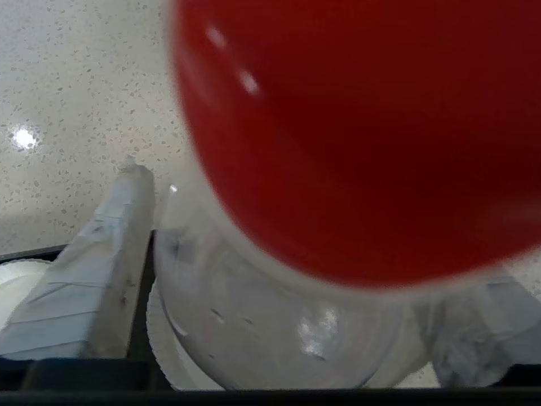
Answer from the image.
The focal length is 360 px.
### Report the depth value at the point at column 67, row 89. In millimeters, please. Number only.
267

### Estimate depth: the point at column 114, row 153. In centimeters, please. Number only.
25.4

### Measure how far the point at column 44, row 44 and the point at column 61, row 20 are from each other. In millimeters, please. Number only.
25

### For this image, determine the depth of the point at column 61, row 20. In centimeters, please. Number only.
28.2

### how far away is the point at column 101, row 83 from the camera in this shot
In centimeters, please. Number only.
26.9

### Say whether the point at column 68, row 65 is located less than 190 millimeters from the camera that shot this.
no

